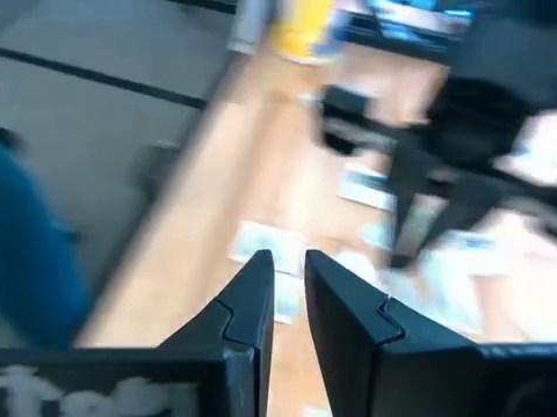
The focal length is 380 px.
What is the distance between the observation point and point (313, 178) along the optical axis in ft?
1.597

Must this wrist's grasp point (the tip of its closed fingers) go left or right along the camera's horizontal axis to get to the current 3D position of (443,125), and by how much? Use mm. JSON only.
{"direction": "right", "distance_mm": 91}

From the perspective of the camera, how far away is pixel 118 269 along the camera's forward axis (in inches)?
15.22

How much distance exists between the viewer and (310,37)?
1.923 feet

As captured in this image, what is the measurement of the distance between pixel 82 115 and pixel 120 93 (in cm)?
20.4

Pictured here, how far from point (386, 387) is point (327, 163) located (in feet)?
1.496

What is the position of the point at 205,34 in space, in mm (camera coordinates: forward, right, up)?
(2057, -403, 966)

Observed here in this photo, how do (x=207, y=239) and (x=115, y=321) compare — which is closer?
(x=115, y=321)

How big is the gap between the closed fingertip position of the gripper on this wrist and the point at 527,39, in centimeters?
16.9

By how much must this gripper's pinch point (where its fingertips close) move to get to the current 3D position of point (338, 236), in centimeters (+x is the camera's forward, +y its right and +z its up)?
(33.1, 6.3, -1.5)

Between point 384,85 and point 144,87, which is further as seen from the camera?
point 144,87

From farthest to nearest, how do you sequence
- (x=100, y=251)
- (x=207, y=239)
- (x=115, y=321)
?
1. (x=100, y=251)
2. (x=207, y=239)
3. (x=115, y=321)

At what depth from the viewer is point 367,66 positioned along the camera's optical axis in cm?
64.3

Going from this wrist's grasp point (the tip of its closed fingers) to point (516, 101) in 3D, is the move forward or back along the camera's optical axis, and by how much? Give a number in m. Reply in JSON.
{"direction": "forward", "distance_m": 0.087}

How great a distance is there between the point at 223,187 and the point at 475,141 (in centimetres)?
30.4

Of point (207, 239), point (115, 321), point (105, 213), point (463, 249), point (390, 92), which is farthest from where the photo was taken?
point (105, 213)

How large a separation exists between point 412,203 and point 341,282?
5.88 inches

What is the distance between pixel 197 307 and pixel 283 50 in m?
0.456

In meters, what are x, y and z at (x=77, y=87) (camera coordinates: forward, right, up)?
(1.710, -0.944, 0.568)

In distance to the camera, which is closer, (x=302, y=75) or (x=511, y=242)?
(x=511, y=242)

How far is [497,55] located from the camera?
0.190m

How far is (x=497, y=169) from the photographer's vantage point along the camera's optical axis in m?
0.217

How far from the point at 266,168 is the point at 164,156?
13.5 centimetres

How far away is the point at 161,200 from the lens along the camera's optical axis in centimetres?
43.9

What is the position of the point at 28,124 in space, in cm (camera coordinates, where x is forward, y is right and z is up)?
(154.6, -106.7, 35.9)

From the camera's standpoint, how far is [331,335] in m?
0.084

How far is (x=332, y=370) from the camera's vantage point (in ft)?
0.278
